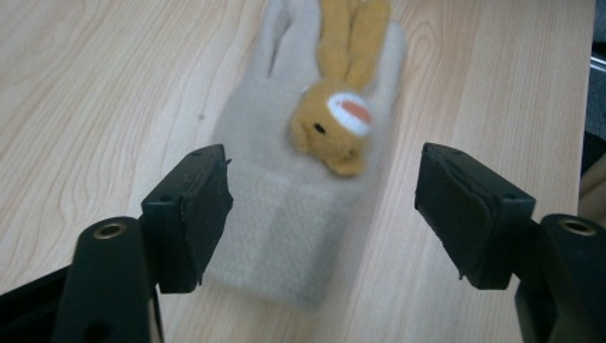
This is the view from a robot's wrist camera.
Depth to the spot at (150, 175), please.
approx. 0.18 metres

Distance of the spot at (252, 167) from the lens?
approx. 0.16 metres

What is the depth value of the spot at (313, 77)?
approx. 0.17 metres

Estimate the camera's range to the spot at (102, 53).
approx. 0.21 metres

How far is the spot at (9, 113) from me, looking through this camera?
approx. 0.19 metres

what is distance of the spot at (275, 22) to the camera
approx. 0.20 metres

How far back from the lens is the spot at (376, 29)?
approx. 0.20 metres

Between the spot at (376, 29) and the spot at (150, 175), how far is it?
approx. 0.17 metres

